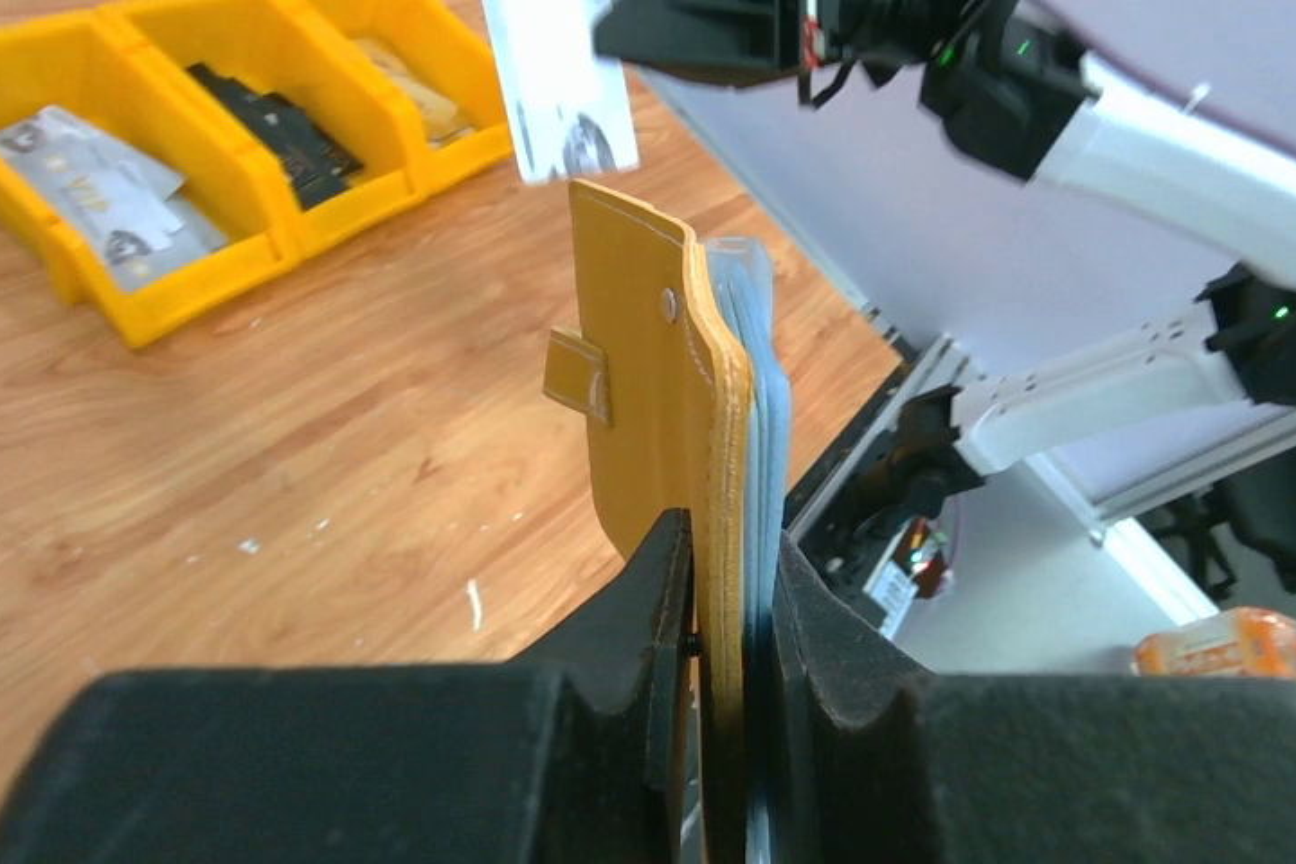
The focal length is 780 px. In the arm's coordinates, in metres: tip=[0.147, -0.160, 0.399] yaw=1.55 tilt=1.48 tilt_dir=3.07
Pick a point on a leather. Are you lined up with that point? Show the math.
Leather: pixel (663, 319)
Where the gripper would land if lowered vertically: (391, 804)
Error right in the image ≈ -0.025 m (as if seen from straight overhead; perspective puts the point's pixel right of the landing spot)
Error up in the image ≈ 0.032 m
Image right, in the arm's axes = (cos(yaw), sin(yaw)) = (cos(1.55), sin(1.55)) = (0.021, 1.000)
Image up, in the arm's axes = (-sin(yaw), cos(yaw)) = (-1.000, 0.021)
Move = error right × image right + error up × image up = -0.025 × (0.021, 1.000) + 0.032 × (-1.000, 0.021) = (-0.033, -0.024) m
New position = tip + move = (0.147, -0.160) + (-0.033, -0.024) = (0.114, -0.184) m
Distance to move = √((-0.033)² + (-0.024)²) = 0.041 m
Lined up (within 0.02 m)? 0.041 ≥ 0.02, so no
